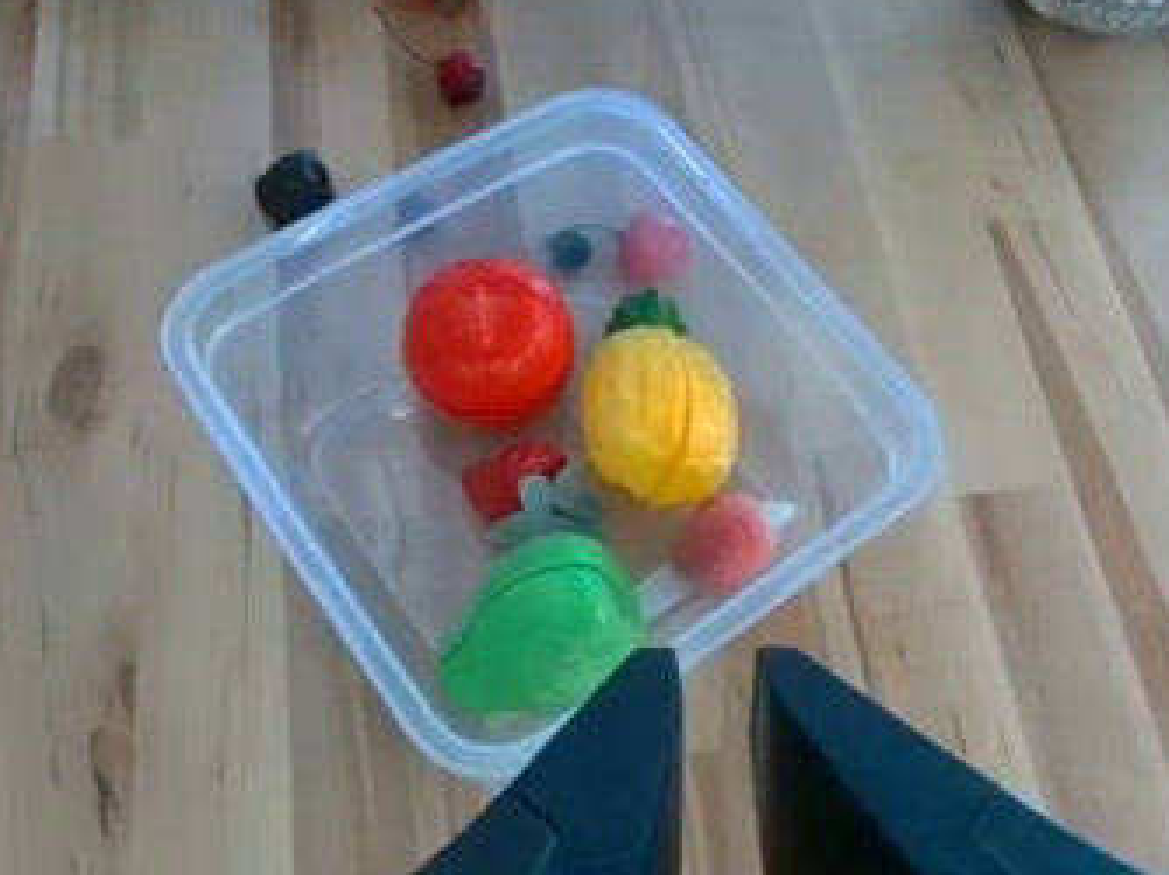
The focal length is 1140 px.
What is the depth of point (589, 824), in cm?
7.0
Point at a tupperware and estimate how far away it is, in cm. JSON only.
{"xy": [278, 334], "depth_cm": 38.6}
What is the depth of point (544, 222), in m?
0.415
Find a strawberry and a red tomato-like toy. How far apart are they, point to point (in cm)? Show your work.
Strawberry: at (498, 474), depth ≈ 35.7 cm
Red tomato-like toy: at (488, 341), depth ≈ 34.2 cm
Gap in the image plane ≈ 4.0 cm
Depth gap = 35.7 − 34.2 = 1.5 cm
Straight-line distance = √(gap in the image plane² + depth gap²) = √(4.0² + 1.5²) = 4.3 cm
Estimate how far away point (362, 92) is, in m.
0.432
